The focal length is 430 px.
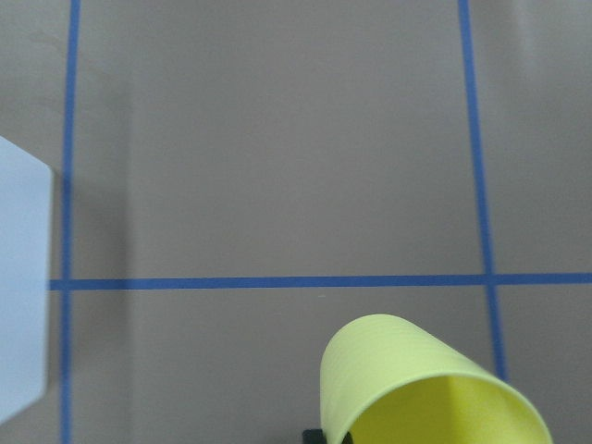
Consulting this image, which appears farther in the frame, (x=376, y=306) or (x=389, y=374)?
(x=376, y=306)

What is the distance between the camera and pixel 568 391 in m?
0.381

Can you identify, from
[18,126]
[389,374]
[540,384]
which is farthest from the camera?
[18,126]

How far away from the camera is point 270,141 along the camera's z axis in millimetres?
411

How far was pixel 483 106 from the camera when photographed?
41.4cm

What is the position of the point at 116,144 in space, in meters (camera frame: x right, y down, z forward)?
(-0.173, -0.076, 0.412)

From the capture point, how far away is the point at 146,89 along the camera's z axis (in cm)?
41.8

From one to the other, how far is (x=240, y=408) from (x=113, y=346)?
128mm

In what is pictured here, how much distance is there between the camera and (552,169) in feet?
1.330

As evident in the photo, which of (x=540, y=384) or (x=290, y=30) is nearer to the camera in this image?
(x=540, y=384)

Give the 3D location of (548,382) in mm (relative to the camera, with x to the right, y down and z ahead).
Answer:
(224, 141, 382)

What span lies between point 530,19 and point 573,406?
36.8 centimetres

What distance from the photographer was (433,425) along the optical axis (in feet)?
0.654

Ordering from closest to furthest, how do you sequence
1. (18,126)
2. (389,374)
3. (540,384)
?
(389,374), (540,384), (18,126)

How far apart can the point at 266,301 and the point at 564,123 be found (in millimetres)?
330

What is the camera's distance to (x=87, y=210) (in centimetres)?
40.5

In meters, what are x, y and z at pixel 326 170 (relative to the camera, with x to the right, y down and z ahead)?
(0.029, -0.051, 0.407)

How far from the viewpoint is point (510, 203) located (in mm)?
402

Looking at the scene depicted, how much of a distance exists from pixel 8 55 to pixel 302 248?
34.7 centimetres

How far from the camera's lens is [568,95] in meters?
0.414

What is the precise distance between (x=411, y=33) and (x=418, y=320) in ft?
0.909

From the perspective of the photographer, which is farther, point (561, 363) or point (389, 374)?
point (561, 363)

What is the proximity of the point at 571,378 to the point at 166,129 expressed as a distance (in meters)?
0.437
